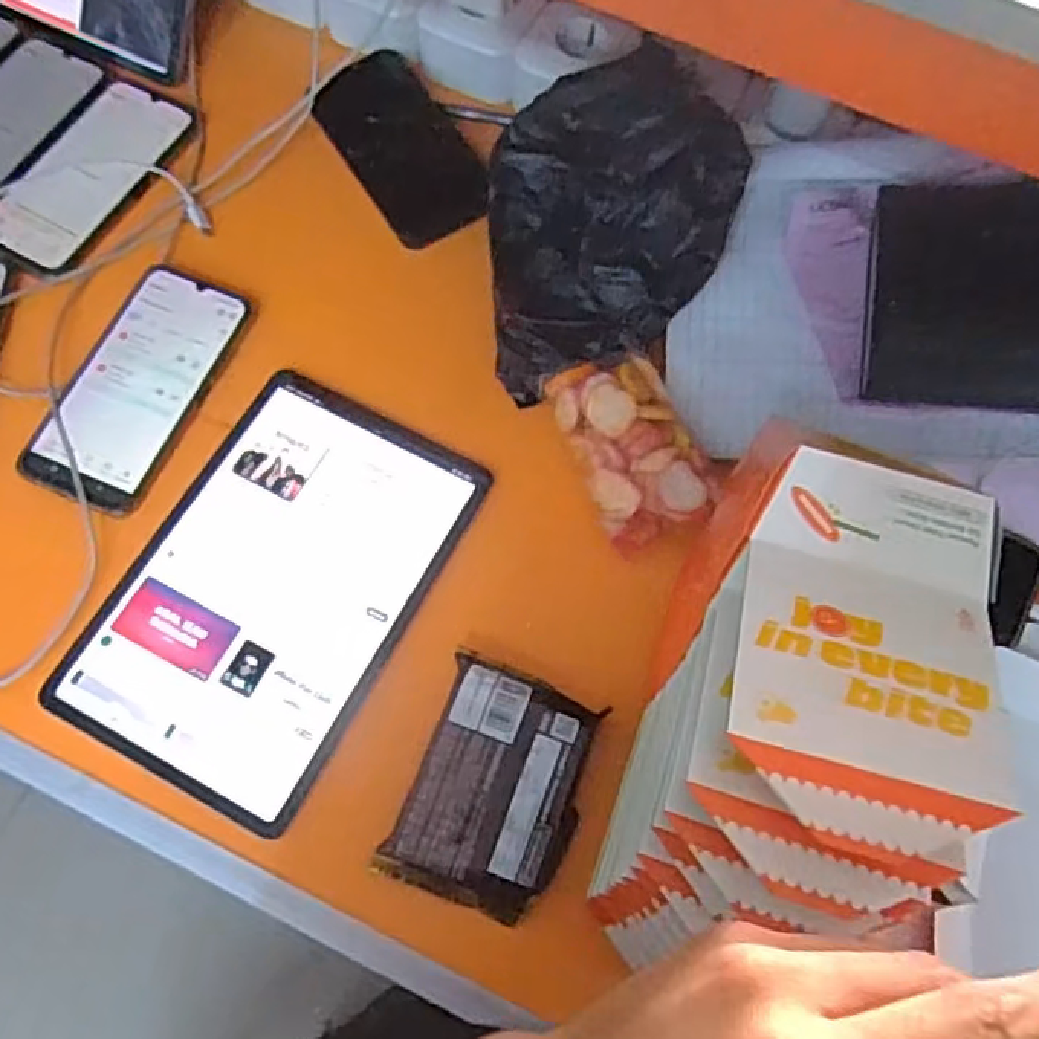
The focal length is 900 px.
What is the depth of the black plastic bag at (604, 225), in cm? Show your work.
Opposite edges: (660, 43), (522, 408)
Physical span parallel to the image plane ~ 25.2 cm
Span in the image = sqrt((660 - 522)**2 + (408 - 43)**2) = 390 px
Distance = focal length * physical span / span in the image = 900 * 25.2 / 390 = 58.2 cm
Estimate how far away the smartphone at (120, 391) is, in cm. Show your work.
Opposite edges: (202, 280), (69, 493)
Physical span parallel to the image plane ~ 16.2 cm
Span in the image = sqrt((202 - 69)**2 + (493 - 280)**2) = 251 px
Distance = focal length * physical span / span in the image = 900 * 16.2 / 251 = 58.1 cm
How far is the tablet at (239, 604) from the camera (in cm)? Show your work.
Opposite edges: (375, 412), (156, 776)
Physical span parallel to the image plane ~ 25.6 cm
Span in the image = sqrt((375 - 156)**2 + (776 - 412)**2) = 425 px
Distance = focal length * physical span / span in the image = 900 * 25.6 / 425 = 54.2 cm
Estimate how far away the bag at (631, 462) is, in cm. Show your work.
Opposite edges: (587, 364), (664, 533)
Physical span parallel to the image plane ~ 11.5 cm
Span in the image = sqrt((664 - 587)**2 + (533 - 364)**2) = 186 px
Distance = focal length * physical span / span in the image = 900 * 11.5 / 186 = 55.6 cm
